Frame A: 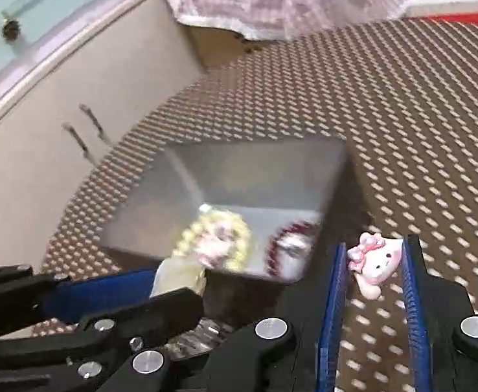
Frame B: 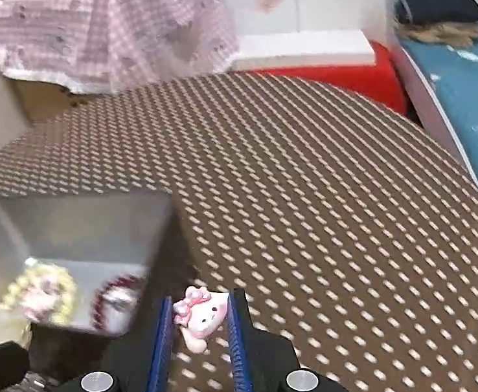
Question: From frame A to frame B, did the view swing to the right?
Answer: Yes.

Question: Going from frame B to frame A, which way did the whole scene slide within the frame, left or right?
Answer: Right.

